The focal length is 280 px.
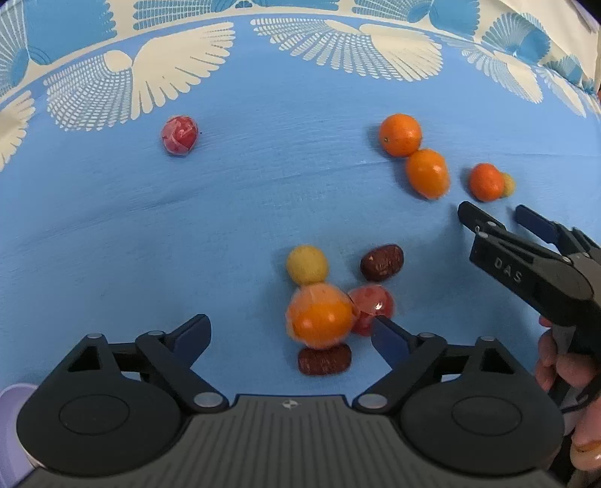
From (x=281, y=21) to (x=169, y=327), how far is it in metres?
0.368

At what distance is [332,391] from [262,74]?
28.3cm

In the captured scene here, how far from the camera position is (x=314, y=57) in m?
0.255

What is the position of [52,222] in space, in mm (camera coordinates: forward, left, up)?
(181, 215, 26)

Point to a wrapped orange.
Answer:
(319, 317)

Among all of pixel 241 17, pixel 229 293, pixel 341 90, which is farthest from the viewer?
pixel 241 17

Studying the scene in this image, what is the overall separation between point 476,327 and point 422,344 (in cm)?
12.7

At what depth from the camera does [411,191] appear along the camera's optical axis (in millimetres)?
205

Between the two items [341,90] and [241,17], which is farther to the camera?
[241,17]

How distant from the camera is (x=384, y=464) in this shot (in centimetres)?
3.9

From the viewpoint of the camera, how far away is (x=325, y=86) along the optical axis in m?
0.239

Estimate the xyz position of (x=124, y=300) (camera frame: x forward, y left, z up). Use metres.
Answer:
(0.167, 0.117, -0.034)

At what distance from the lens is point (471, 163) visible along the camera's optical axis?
0.727ft

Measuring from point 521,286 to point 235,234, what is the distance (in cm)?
18.3

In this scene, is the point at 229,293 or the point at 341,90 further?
the point at 341,90

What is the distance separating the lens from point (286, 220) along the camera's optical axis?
0.191 m

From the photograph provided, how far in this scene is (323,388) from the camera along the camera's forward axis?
156mm

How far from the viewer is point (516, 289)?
0.391 feet
